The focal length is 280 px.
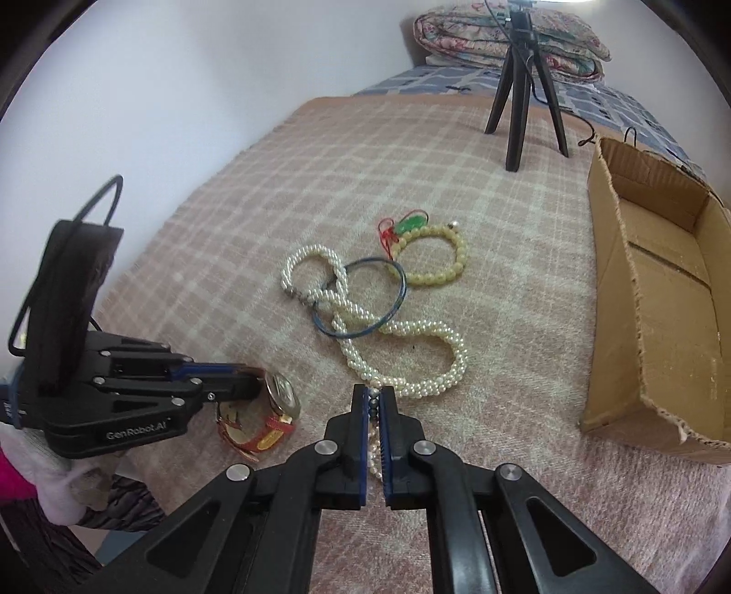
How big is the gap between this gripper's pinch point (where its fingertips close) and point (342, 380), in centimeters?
4.5

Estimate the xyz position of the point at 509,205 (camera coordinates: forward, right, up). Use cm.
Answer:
(21.4, 12.7, 10.0)

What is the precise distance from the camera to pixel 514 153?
24.3 centimetres

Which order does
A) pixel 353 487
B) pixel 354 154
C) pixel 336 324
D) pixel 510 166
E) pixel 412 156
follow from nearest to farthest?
pixel 353 487 < pixel 336 324 < pixel 510 166 < pixel 412 156 < pixel 354 154

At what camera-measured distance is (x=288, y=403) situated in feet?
0.517

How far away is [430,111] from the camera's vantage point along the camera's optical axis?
37.4 centimetres

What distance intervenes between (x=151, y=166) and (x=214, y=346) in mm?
391

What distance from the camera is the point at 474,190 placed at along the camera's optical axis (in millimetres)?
233

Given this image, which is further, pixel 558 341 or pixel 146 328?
pixel 146 328

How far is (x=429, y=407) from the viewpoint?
0.487ft

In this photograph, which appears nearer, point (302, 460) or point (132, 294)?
point (302, 460)

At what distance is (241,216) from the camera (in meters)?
0.307

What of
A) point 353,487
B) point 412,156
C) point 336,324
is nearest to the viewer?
point 353,487

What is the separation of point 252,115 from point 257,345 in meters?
0.533

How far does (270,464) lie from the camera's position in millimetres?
152

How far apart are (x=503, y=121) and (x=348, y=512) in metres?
0.507

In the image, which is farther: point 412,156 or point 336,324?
point 412,156

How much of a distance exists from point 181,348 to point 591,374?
0.322 m

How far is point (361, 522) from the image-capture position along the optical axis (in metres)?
0.123

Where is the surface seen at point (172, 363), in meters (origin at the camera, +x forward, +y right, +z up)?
(0.155, -0.131, -0.030)

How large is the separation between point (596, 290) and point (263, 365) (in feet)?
0.815

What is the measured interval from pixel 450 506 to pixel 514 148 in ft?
1.089

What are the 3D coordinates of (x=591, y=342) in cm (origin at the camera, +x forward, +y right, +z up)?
(13.7, 14.3, -1.5)

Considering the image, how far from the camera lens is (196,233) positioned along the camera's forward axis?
32.3 centimetres

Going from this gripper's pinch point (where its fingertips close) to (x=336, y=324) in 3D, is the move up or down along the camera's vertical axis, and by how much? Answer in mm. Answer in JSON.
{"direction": "up", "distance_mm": 32}

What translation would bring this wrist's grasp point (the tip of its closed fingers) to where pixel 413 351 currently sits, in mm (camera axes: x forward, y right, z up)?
(39, 27, 16)

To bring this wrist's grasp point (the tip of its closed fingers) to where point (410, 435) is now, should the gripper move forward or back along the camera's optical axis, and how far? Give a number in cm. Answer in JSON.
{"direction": "back", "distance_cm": 4.2}
